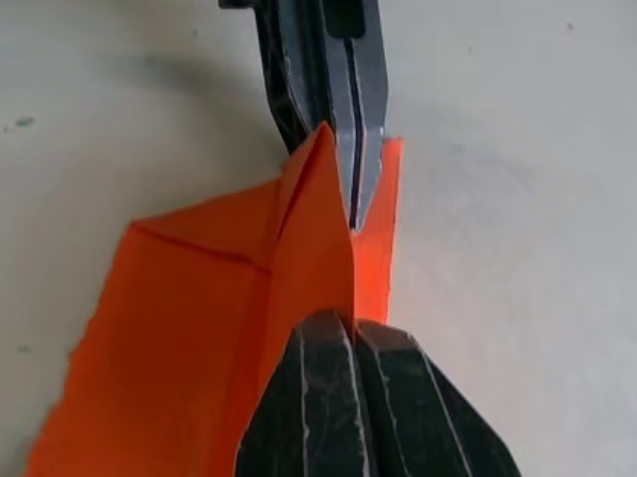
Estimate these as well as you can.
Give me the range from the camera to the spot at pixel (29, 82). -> About 16.7 centimetres
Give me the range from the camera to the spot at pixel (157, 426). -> About 12.5 centimetres
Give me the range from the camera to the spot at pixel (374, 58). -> About 16.4 centimetres
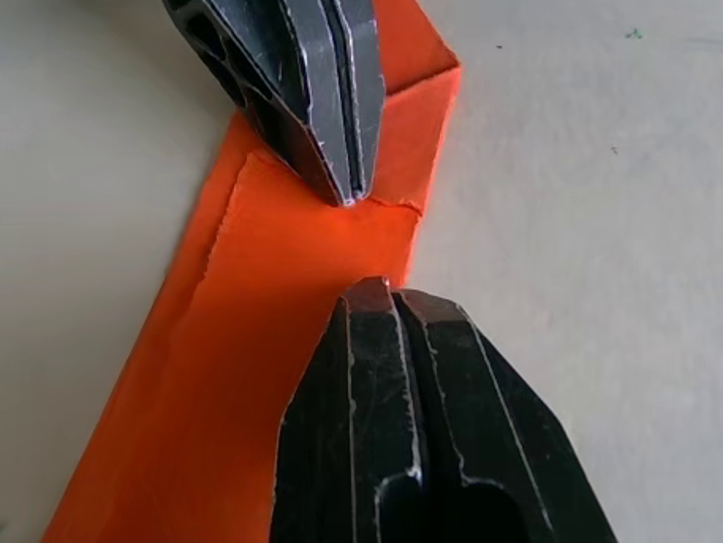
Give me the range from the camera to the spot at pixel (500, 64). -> About 12.9 centimetres
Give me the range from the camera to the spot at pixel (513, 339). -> About 11.0 centimetres
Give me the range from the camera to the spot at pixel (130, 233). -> About 10.4 centimetres
